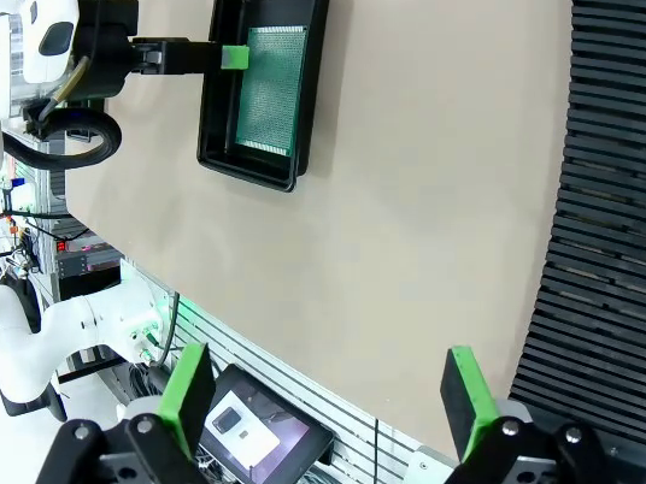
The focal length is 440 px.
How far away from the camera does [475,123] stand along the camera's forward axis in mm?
274

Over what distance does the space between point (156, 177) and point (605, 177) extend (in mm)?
525

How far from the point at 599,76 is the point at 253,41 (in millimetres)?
317

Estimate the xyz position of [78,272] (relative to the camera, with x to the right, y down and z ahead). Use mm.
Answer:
(-1160, 150, 1826)

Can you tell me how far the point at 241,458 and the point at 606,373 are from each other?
55.7 cm

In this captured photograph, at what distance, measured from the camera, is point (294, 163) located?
13.67 inches

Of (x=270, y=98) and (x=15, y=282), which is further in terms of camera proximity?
(x=15, y=282)

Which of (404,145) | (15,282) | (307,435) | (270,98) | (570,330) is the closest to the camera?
(570,330)

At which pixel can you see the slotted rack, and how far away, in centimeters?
[641,176], 19.3 centimeters

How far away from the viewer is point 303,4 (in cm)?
34.6

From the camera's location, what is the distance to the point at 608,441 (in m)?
0.218

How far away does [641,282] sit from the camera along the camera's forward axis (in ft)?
0.657

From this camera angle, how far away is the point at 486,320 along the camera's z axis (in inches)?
11.53

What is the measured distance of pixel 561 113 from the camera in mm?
234

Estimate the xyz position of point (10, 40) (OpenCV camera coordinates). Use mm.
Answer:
(-228, -146, 229)

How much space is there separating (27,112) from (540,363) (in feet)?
1.379

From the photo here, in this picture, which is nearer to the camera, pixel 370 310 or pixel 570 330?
pixel 570 330

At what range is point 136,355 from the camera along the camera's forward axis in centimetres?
88.0
